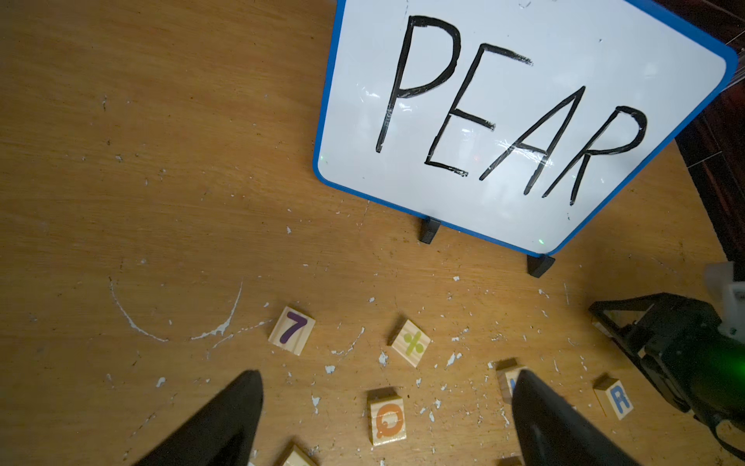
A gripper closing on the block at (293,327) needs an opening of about 29 mm.
